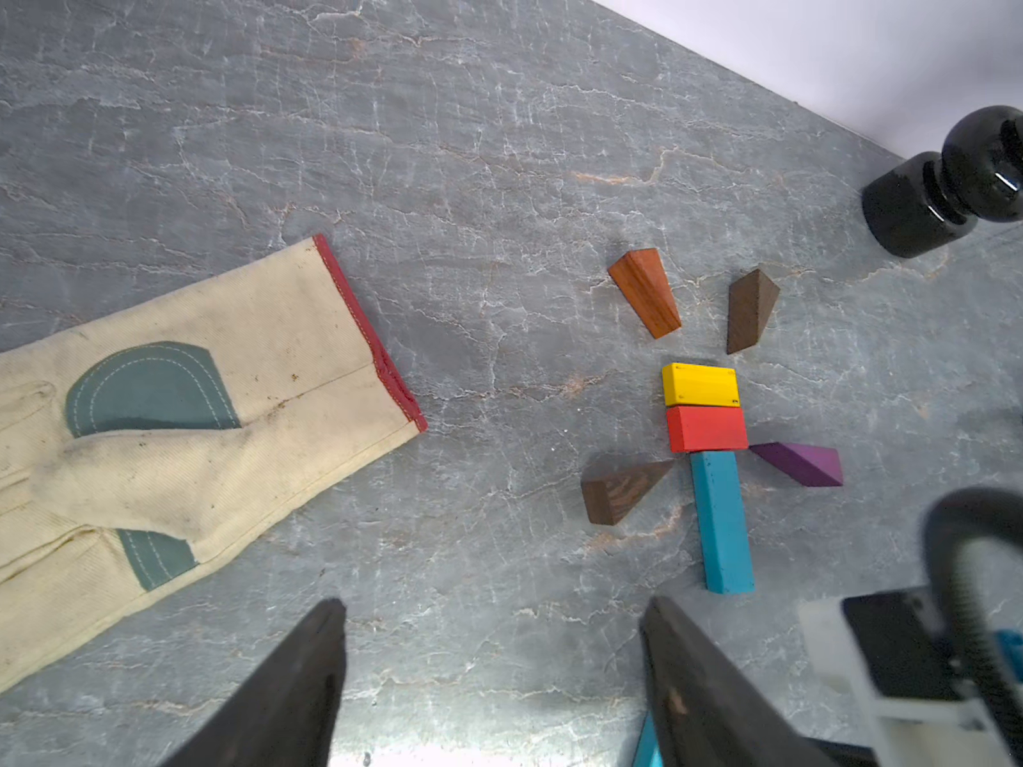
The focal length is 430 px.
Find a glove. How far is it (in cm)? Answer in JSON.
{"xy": [132, 465], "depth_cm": 20.1}
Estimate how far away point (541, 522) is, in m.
0.28
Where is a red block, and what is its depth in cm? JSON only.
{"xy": [706, 428], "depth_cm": 31.8}
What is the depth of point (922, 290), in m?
0.47
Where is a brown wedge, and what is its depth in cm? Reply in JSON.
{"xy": [622, 492], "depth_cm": 26.9}
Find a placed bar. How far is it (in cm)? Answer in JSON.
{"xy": [720, 522], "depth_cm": 30.2}
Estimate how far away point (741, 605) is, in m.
0.31
